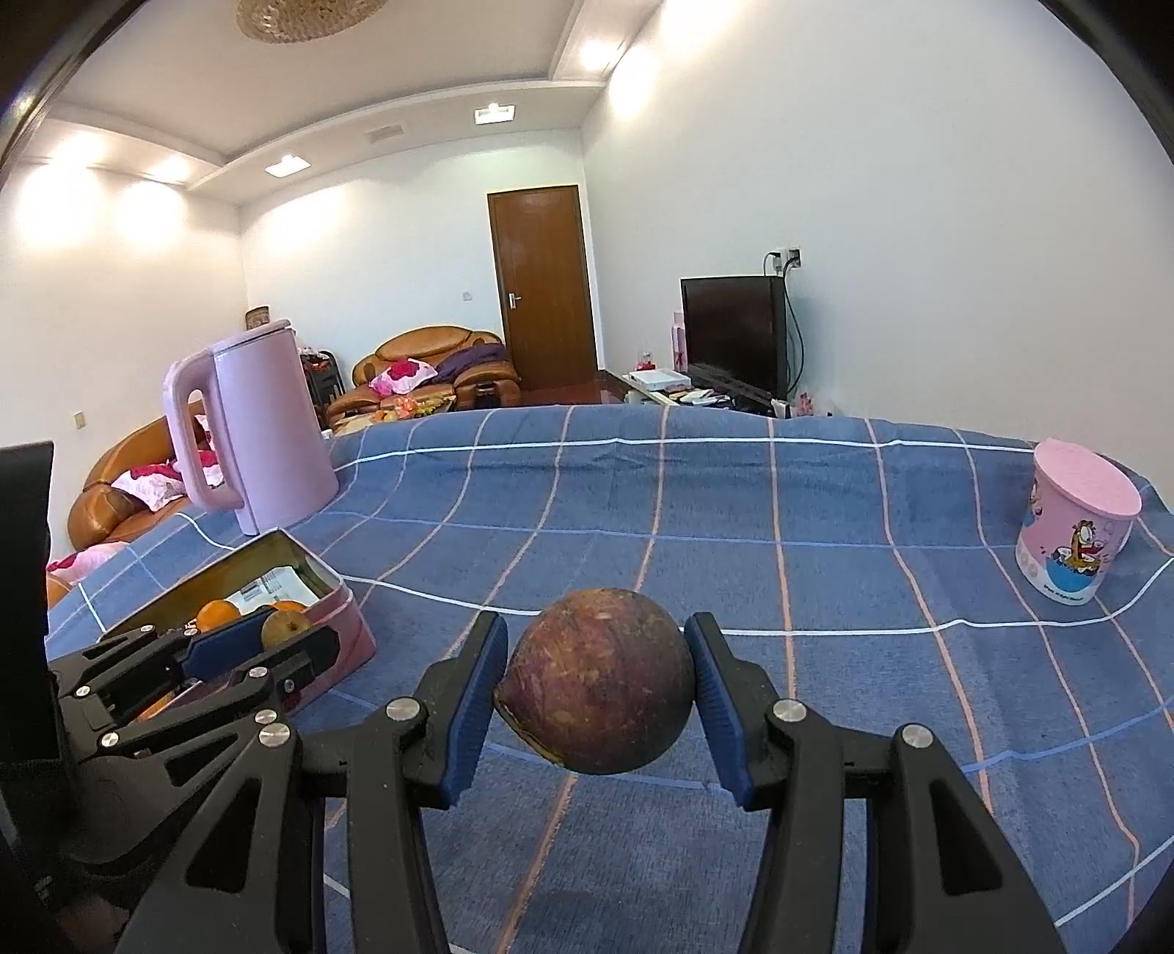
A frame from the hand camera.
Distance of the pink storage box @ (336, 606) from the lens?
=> 21.0 centimeters
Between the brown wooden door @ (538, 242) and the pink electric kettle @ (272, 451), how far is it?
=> 413.6 centimeters
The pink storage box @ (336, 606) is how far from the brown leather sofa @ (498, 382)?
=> 318.2 centimeters
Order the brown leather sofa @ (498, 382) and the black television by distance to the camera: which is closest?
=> the black television
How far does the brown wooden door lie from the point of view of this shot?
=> 372.6 centimeters
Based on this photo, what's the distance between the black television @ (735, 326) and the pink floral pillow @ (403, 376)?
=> 258.2 centimeters
